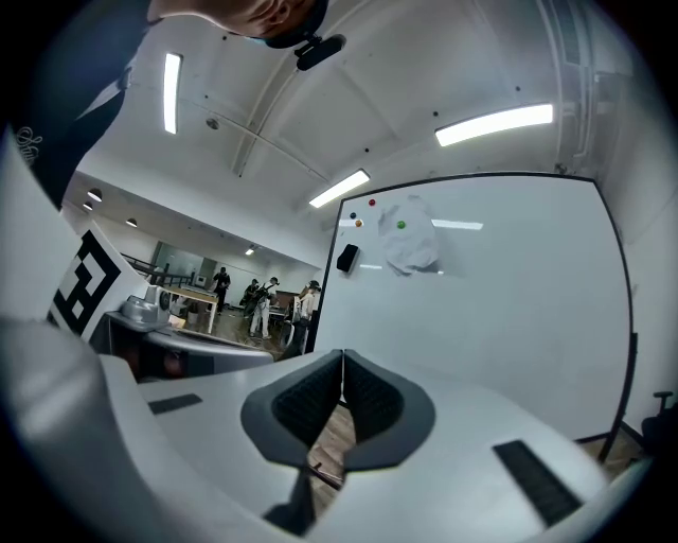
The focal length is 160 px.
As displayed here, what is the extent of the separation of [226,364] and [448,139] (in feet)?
6.769

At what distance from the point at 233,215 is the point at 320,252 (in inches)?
90.71

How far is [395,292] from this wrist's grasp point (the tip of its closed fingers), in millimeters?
460

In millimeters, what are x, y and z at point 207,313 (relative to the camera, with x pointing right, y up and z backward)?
(-3370, -1078, -3267)

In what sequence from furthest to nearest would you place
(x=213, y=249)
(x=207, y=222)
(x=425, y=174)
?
(x=213, y=249), (x=207, y=222), (x=425, y=174)

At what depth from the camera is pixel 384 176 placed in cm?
231.3

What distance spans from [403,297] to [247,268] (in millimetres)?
5491

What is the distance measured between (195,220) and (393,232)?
136.36 inches

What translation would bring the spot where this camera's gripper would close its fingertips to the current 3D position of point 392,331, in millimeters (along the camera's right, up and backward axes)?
(174, -144, -381)

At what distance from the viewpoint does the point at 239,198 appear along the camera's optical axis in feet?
9.289

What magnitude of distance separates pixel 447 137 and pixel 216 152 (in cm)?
378.8

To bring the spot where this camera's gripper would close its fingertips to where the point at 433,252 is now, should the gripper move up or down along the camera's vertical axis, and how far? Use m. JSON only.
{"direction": "up", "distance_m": 0.107}

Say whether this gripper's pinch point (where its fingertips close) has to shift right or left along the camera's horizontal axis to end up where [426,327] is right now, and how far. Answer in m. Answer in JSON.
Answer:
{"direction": "right", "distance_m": 0.264}

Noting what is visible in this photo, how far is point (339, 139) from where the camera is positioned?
6.517 feet

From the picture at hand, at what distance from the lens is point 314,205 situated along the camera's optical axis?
2774mm

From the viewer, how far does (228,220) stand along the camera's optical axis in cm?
270.0

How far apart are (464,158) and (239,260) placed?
6.001 metres

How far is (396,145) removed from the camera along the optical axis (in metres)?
1.844

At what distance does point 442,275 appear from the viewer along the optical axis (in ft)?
1.489

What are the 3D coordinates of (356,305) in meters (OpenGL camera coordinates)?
(0.058, -0.133, -0.590)

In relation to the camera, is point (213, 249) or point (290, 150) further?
point (213, 249)

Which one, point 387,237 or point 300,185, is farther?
point 300,185

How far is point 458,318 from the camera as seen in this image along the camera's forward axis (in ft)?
1.284

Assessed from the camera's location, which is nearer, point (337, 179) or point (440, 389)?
point (440, 389)

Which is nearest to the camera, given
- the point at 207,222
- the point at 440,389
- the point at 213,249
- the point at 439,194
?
the point at 440,389

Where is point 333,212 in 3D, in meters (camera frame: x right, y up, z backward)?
(-0.184, 1.346, -3.590)

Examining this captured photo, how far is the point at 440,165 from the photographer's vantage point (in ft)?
6.092
